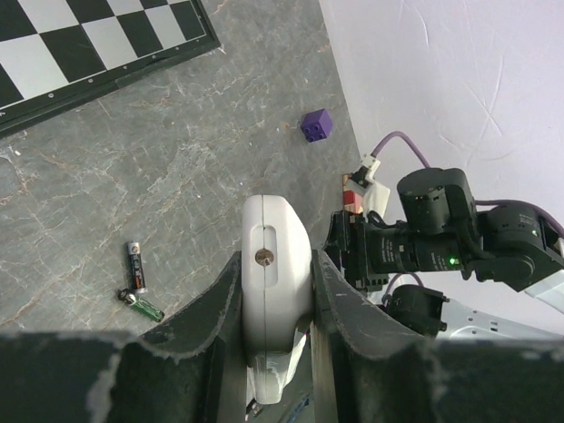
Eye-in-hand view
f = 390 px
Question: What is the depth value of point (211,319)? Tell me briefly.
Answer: Maybe 8.5 centimeters.

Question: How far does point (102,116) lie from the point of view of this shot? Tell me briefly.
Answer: Around 31.9 centimeters.

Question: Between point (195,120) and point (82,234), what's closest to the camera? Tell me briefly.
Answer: Should be point (82,234).

